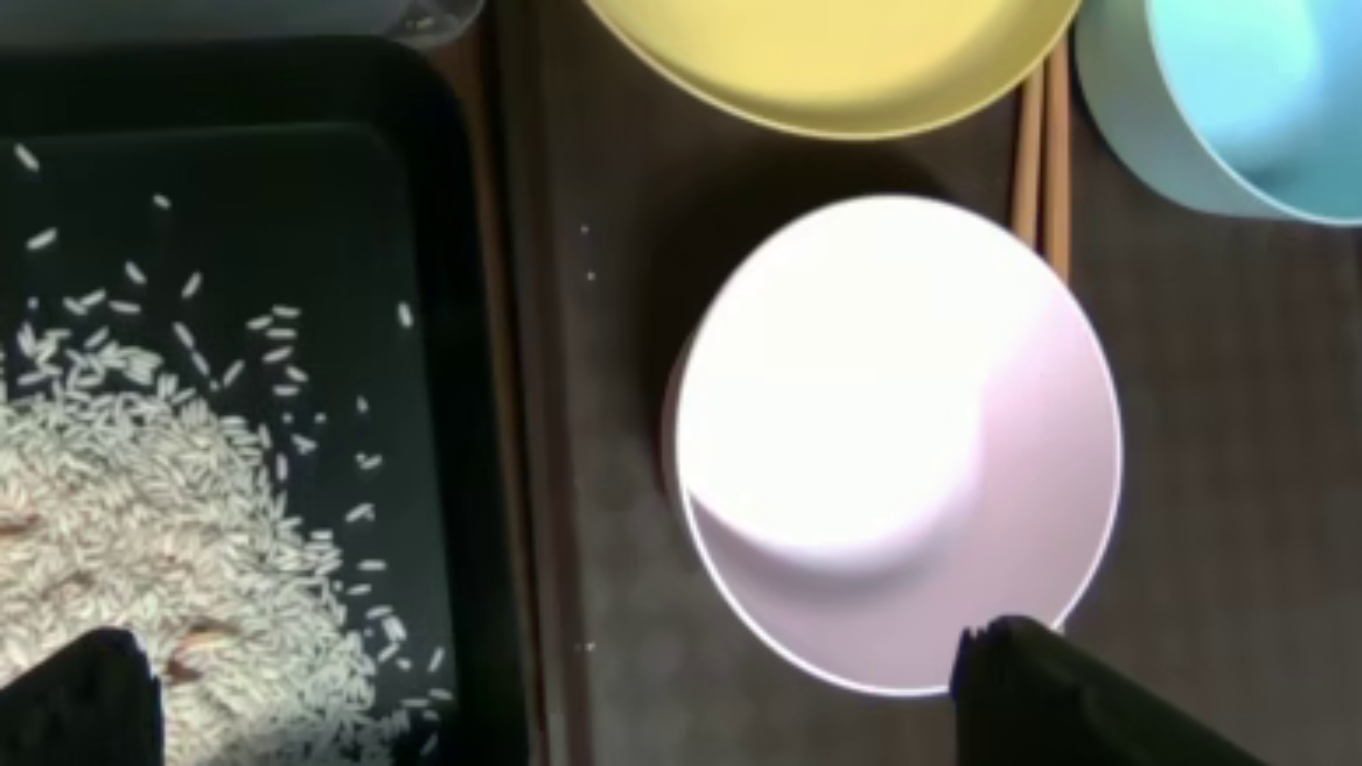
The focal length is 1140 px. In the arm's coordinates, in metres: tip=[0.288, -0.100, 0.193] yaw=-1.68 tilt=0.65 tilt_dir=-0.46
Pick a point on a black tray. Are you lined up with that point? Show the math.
Black tray: at (295, 138)
Where the gripper would land if it went straight down: (341, 526)
Gap right in the picture ≈ -0.015 m
Gap up in the picture ≈ 0.100 m
Picture right, in the arm's axes = (cos(yaw), sin(yaw)) = (cos(-1.68), sin(-1.68)) = (-0.109, -0.994)
Picture up, in the arm's axes = (-sin(yaw), cos(yaw)) = (0.994, -0.109)
Move = gap right · picture right + gap up · picture up = -0.015 · (-0.109, -0.994) + 0.100 · (0.994, -0.109) = (0.101, 0.004) m
New position = tip + move = (0.288, -0.100) + (0.101, 0.004) = (0.389, -0.096) m
Length of the move = √(0.101² + 0.004²) = 0.101 m
Lined up (within 0.02 m)? 0.101 ≥ 0.02, so no
